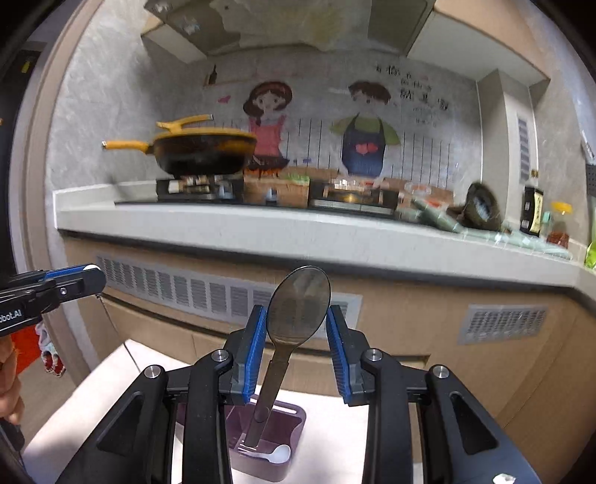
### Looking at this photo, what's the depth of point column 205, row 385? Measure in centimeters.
6

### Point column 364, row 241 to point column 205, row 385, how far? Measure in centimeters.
24

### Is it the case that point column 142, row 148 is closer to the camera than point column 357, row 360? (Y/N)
N

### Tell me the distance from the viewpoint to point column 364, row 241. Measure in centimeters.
27

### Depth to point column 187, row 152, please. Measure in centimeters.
47

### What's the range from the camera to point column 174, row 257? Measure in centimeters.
35

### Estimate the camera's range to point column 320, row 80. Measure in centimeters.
71

